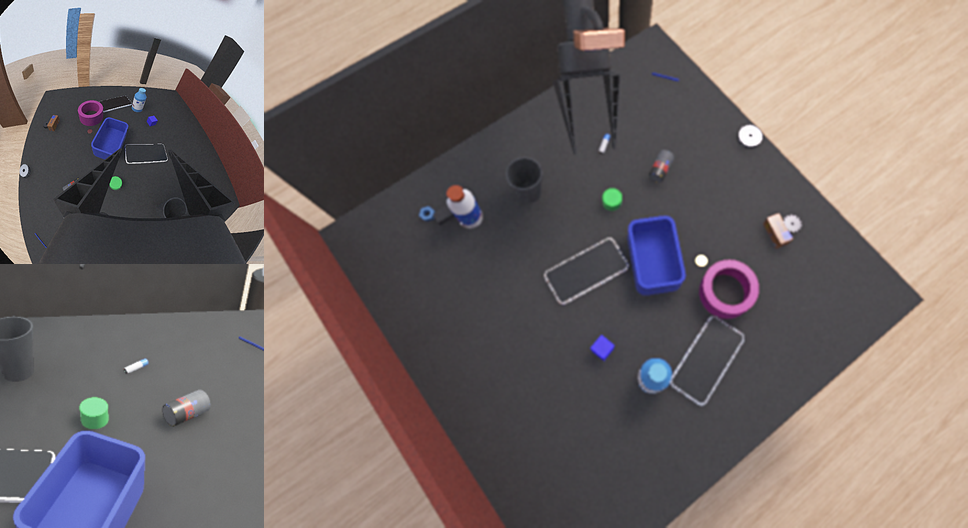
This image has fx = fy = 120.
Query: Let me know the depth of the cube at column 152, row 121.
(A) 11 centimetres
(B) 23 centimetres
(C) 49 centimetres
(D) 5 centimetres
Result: (C) 49 centimetres
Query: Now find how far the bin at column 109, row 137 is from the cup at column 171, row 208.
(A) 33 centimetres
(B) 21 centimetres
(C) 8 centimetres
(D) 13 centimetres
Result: (A) 33 centimetres
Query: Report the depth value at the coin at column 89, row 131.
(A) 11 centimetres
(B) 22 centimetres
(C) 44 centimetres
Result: (C) 44 centimetres
